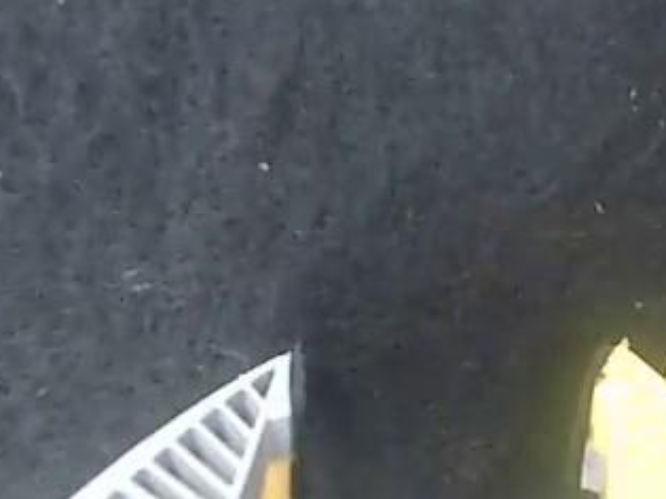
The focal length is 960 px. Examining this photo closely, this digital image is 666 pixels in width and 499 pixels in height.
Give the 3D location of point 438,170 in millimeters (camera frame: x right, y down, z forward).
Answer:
(13, -10, 117)

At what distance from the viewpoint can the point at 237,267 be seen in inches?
4.75

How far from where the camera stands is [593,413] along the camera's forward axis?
0.109 metres

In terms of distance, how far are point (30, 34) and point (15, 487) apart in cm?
5.7

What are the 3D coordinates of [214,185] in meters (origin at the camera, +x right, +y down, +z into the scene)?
(-0.014, -0.008, 0.119)

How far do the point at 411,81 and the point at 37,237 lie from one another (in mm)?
50

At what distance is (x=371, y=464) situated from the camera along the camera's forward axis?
0.124 meters

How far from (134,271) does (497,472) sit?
0.053m

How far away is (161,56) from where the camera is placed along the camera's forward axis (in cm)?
11.6

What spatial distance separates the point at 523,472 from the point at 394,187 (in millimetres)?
41

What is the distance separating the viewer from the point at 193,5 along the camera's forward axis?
0.115 metres

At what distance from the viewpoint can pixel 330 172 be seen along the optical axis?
118 mm

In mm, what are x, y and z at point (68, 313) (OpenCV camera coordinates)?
(-33, 8, 123)

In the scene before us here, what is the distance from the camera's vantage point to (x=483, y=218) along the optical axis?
0.117 meters

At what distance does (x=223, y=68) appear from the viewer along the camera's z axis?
0.382 ft

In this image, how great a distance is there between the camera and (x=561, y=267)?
0.387 ft

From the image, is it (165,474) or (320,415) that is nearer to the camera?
(165,474)

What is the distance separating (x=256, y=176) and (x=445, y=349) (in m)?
0.032

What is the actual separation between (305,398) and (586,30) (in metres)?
0.057
